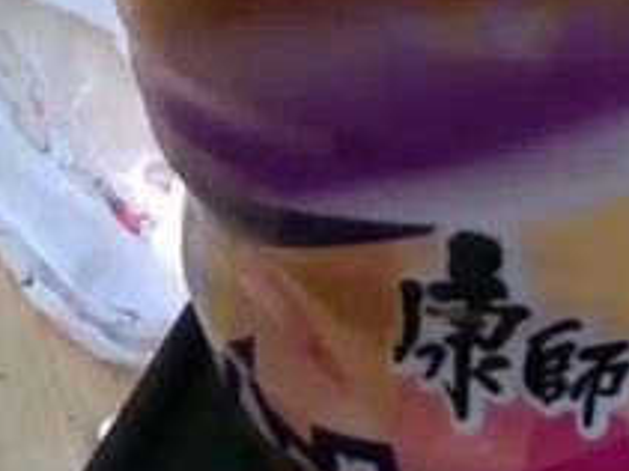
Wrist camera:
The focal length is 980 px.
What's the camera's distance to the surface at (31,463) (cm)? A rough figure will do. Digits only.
39

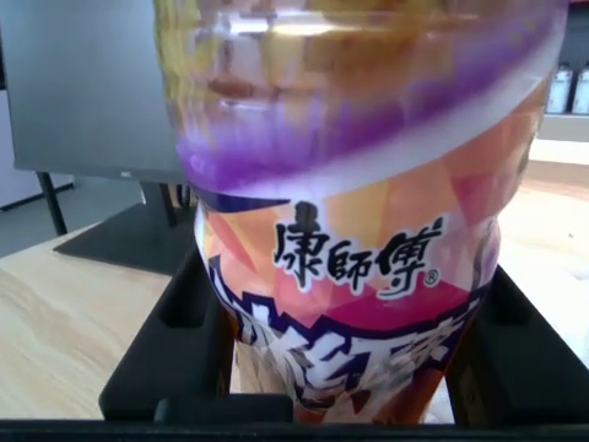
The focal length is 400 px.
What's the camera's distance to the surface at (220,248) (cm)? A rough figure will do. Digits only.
7

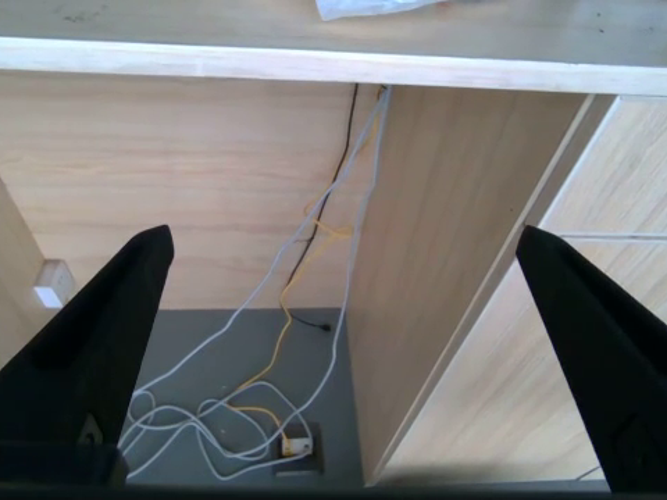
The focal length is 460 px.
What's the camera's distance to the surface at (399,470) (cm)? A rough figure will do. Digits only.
82

